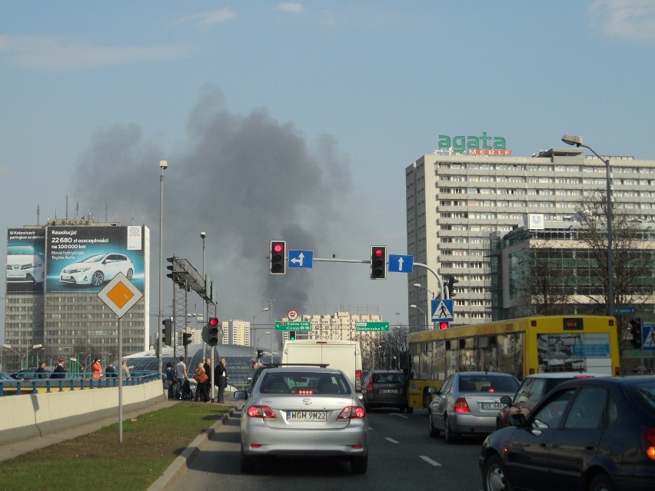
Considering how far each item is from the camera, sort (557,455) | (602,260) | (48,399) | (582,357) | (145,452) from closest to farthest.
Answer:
(557,455), (145,452), (48,399), (582,357), (602,260)

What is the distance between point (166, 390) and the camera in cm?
4525

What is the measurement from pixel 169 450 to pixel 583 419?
898 cm

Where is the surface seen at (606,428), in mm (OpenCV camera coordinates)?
(2250, 1473, 7781)

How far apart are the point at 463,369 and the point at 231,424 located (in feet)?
24.6

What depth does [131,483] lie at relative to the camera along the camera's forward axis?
1095 centimetres

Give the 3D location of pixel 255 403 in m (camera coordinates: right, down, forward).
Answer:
(-0.98, 2.15, 13.19)

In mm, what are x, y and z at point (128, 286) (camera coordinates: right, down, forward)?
(-3403, 711, 16547)

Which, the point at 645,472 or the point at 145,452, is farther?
the point at 145,452

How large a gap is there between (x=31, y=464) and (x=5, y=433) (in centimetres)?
416

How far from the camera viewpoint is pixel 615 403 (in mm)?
7805

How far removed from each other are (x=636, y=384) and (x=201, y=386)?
106 ft

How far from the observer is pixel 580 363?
2423 cm

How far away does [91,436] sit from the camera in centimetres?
1856

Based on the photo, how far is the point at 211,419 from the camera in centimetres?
2583

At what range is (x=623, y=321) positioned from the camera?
52.5 metres

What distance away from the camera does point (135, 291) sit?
16406mm

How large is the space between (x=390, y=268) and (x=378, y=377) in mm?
4222

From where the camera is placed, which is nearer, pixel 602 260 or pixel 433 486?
pixel 433 486

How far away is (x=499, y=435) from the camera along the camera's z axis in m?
10.1

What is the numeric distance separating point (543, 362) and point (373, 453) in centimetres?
833

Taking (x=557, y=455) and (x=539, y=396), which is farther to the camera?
(x=539, y=396)

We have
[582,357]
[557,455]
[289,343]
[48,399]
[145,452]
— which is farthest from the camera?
[289,343]
